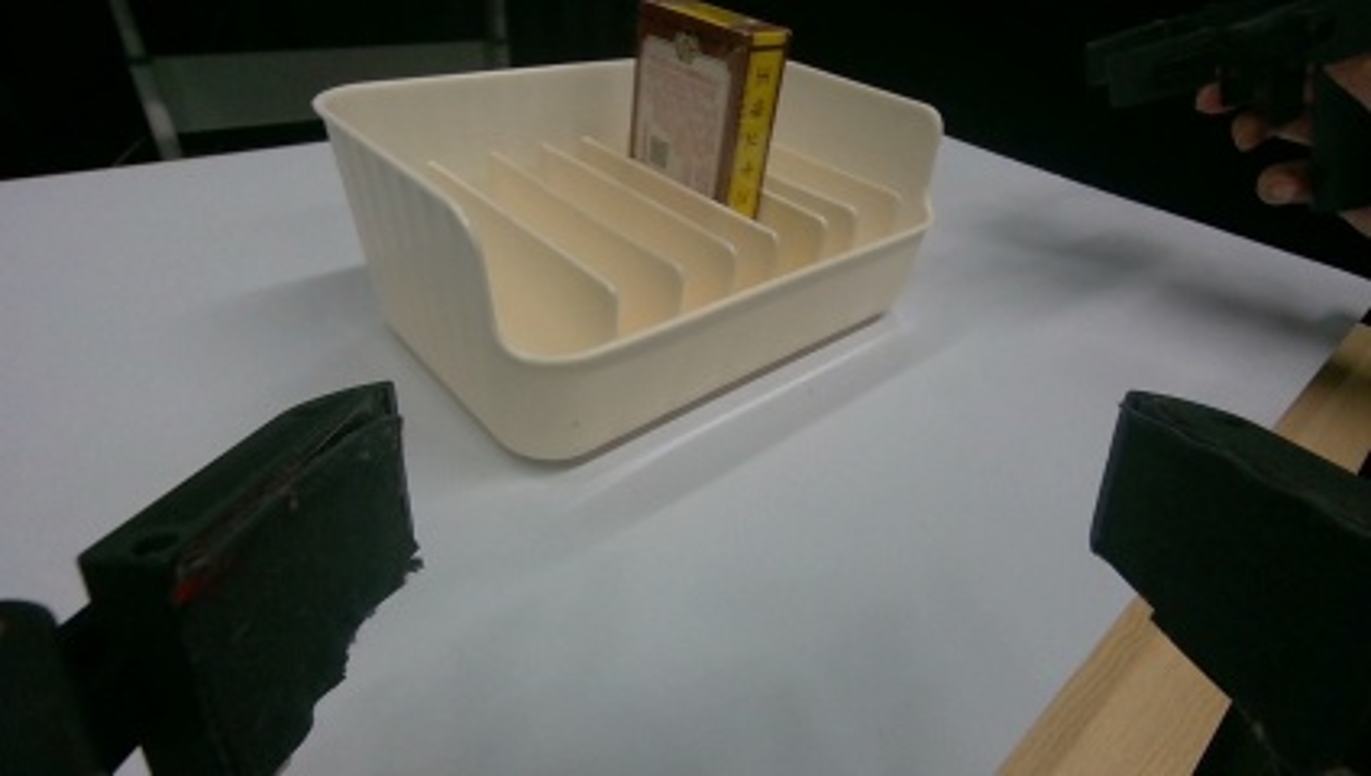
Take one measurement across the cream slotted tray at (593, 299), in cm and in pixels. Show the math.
Real span: about 22.9 cm
Edge pixels: (373, 279), (927, 227)
Span in the image = sqrt((927 - 373)^2 + (279 - 227)^2) = 556 px
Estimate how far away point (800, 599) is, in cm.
20.7
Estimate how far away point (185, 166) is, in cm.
41.1
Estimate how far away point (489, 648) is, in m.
0.185
